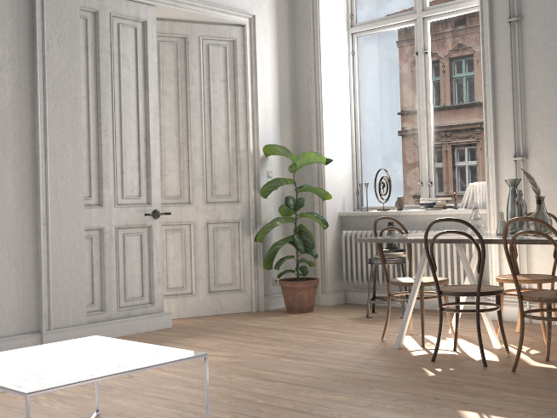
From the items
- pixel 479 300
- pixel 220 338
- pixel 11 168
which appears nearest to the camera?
pixel 479 300

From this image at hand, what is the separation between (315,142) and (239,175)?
0.91 m

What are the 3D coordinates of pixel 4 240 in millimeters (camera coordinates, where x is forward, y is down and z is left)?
(5536, 228, 1990)

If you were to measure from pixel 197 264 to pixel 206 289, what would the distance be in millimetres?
255

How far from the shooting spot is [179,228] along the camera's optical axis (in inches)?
281

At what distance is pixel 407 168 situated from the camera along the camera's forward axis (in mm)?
7589

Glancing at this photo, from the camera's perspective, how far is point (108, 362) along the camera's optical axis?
10.4ft

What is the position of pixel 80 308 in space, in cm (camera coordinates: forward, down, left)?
(599, 78, 155)

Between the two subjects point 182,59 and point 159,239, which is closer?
point 159,239

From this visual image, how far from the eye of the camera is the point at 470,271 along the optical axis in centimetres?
532

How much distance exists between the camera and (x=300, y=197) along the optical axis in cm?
720

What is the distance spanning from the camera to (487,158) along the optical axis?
6.43 metres

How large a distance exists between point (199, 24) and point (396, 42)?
2.01m

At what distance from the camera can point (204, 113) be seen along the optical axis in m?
7.24

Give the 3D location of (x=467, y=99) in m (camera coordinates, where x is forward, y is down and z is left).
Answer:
(7.11, -1.04, -1.79)

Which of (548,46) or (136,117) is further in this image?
(136,117)

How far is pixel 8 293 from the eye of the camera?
5554mm

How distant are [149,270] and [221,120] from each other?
1.69 meters

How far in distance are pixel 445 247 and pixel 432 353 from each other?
1.98 metres

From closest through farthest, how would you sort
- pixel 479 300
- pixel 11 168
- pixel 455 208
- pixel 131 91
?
pixel 479 300
pixel 11 168
pixel 131 91
pixel 455 208

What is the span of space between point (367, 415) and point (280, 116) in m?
4.54

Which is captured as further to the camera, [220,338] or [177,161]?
[177,161]

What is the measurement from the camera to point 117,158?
20.7 ft
